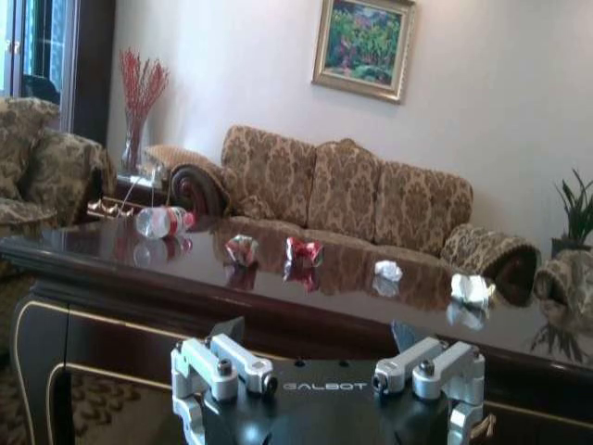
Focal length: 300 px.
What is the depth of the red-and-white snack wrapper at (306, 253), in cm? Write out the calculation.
True size ≈ 10.6 cm
Edge pixels: (286, 253), (322, 253)
Size in the image = 322 − 286 = 36 px
Distance from the camera = focal length × true size ÷ size in the image = 300 × 10.6 ÷ 36 = 88.3 cm
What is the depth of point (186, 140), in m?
2.685
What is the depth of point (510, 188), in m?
2.621
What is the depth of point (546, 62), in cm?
255.3
